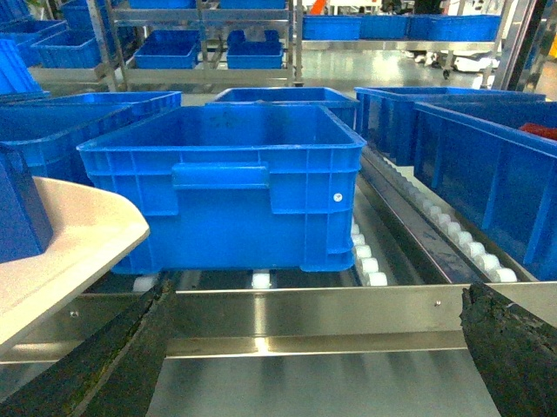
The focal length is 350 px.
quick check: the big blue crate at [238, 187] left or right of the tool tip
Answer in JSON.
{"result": "left"}
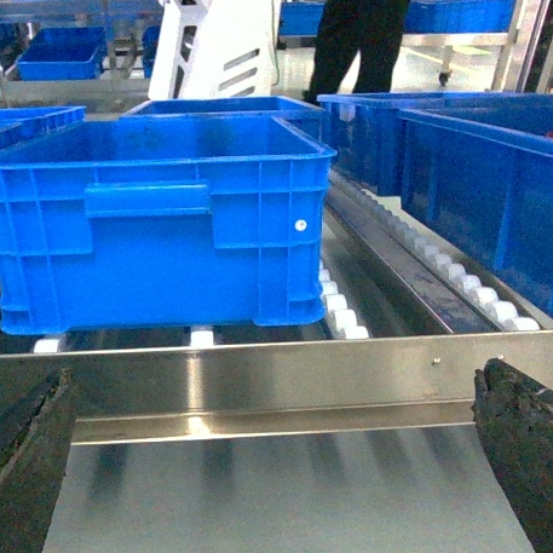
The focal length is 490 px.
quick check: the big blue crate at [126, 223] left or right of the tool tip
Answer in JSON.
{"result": "left"}
